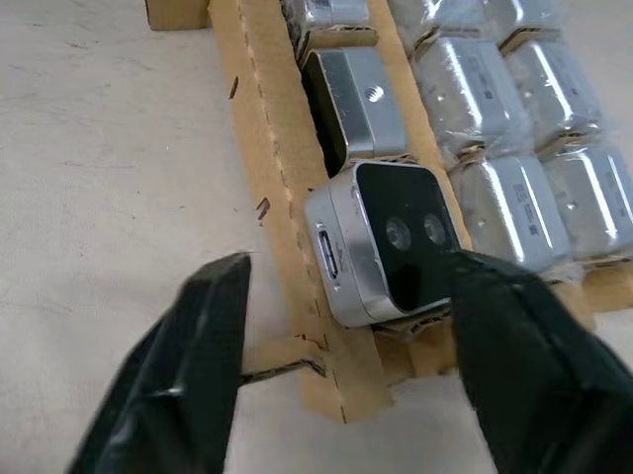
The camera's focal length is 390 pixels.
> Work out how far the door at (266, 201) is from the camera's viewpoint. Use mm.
No door in view, so I can't say.
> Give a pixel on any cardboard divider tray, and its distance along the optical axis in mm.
(266, 148), 121 millimetres
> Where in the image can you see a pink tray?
I can't spot any pink tray.
